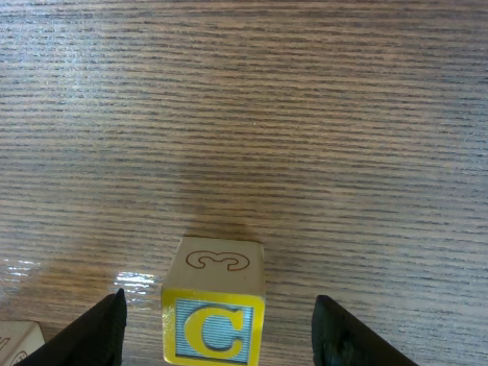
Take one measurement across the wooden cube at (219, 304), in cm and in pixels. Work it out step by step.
Physical size ≈ 2.9 cm
Edges: (162, 300), (264, 308)
Size in the image = √((264 - 162)² + (308 - 300)²) = 102 px
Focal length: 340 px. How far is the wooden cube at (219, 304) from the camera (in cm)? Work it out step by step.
Distance from the camera = focal length × physical size / size in the image = 340 × 2.9 / 102 = 9.7 cm
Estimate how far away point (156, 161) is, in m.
0.114
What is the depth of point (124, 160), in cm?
11.5
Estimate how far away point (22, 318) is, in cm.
14.6
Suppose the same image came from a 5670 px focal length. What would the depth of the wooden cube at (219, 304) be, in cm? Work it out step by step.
Distance from the camera = focal length × physical size / size in the image = 5670 × 2.9 / 102 = 161.2 cm
